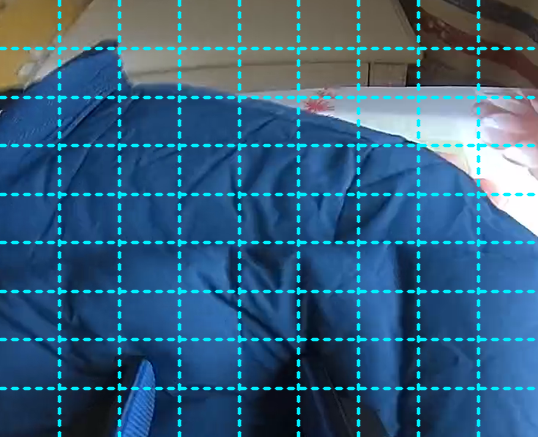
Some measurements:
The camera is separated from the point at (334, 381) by 10.2cm.
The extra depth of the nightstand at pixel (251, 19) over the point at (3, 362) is 47.1cm.
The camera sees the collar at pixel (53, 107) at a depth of 18.1cm.
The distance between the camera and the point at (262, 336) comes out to 11.2cm.
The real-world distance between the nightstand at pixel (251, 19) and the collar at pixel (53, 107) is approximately 45.9cm.
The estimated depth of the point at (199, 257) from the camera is 12.5cm.
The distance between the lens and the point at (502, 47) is 51.5cm.
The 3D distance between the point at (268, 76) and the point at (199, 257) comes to 46.6cm.
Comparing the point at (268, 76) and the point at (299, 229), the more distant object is the point at (268, 76).
